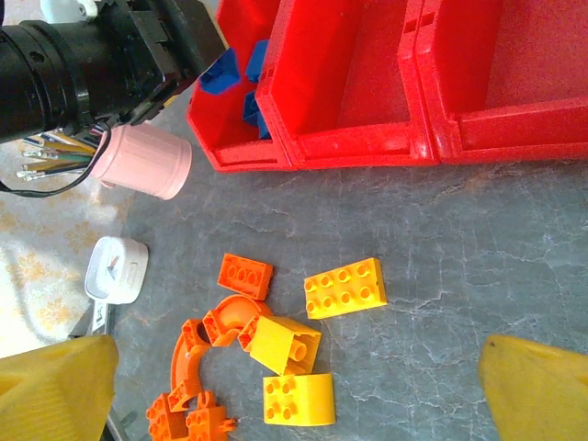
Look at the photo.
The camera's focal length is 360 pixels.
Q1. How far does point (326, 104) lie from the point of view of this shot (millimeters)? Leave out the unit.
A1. 302

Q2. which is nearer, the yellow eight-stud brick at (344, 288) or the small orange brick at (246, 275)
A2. yellow eight-stud brick

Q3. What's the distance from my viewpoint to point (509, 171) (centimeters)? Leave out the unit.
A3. 21

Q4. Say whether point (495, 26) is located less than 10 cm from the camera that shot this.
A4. no

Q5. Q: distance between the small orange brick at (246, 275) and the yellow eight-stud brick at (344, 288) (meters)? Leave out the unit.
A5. 0.11

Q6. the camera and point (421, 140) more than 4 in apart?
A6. yes

